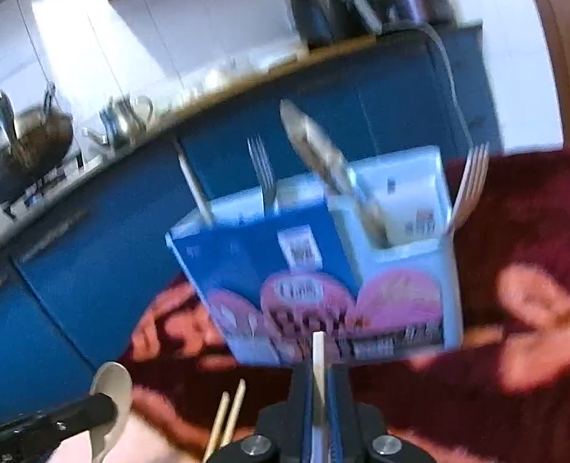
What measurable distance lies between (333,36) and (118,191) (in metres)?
0.834

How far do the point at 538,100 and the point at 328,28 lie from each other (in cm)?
84.9

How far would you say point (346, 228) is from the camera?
192 mm

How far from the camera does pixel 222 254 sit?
229mm

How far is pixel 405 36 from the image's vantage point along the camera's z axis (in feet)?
3.049

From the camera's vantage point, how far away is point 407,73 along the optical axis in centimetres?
97.2

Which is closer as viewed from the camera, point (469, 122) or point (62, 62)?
point (62, 62)

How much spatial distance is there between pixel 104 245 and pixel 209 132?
11.58 inches

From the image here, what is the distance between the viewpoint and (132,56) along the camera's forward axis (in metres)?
1.027

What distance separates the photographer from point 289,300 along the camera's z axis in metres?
0.225

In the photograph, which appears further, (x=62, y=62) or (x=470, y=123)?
(x=470, y=123)

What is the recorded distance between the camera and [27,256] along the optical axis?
53.0 centimetres

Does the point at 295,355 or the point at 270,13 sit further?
the point at 270,13

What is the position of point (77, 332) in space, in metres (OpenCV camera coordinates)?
(-0.404, 0.177, 0.599)

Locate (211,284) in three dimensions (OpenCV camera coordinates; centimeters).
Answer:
(-5.2, 3.6, 24.9)

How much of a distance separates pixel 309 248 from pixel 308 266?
12mm

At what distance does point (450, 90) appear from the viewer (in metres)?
1.091

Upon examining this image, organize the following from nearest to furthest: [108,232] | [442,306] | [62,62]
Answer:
[442,306] < [108,232] < [62,62]

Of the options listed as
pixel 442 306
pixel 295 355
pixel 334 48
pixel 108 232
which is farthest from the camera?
pixel 334 48

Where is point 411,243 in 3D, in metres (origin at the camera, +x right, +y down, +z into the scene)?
(0.089, 0.007, 0.246)

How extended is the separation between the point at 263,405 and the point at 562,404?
0.630ft

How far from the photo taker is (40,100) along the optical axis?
890 mm
